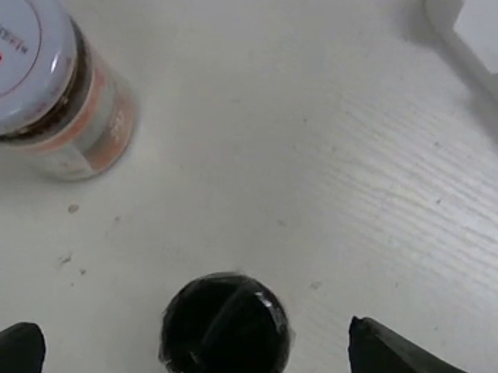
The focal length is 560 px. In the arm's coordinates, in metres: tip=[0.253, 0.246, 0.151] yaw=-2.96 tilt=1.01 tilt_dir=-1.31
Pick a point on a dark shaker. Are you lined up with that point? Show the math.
Dark shaker: pixel (226, 336)
Going straight down, the gripper lands at: (206, 331)
Error right in the picture ≈ 0.006 m
Error up in the picture ≈ -0.001 m
Picture right, in the arm's axes = (cos(yaw), sin(yaw)) = (cos(-2.96), sin(-2.96)) = (-0.984, -0.181)
Picture up, in the arm's axes = (-sin(yaw), cos(yaw)) = (0.181, -0.984)
Move = error right × picture right + error up × picture up = 0.006 × (-0.984, -0.181) + (-0.001) × (0.181, -0.984) = (-0.006, 0.000) m
Goal = tip + move = (0.253, 0.246) + (-0.006, 0.000) = (0.247, 0.246) m
Distance to move = √((-0.006)² + 0.000²) = 0.006 m
Lined up (within 0.02 m)? 0.006 < 0.02, so yes
